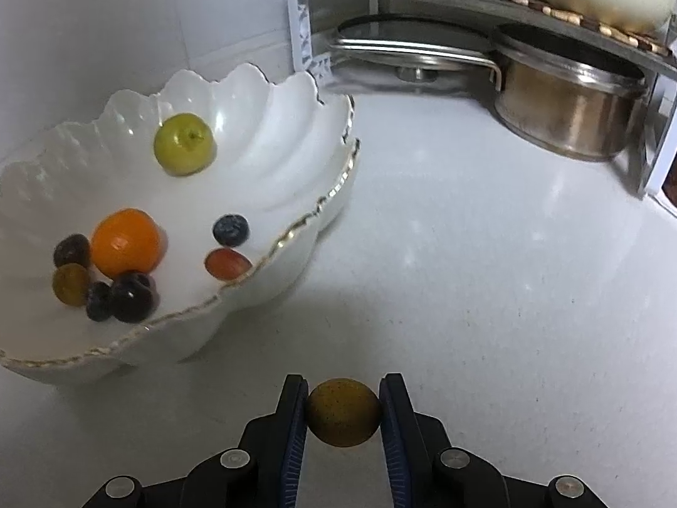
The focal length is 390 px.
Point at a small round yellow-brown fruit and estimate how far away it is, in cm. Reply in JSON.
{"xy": [342, 409], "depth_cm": 10.2}
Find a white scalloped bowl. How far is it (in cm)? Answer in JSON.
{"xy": [286, 151], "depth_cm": 26.6}
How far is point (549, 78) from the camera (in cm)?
25.7
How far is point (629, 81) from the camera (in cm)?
22.4
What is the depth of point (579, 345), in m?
0.179
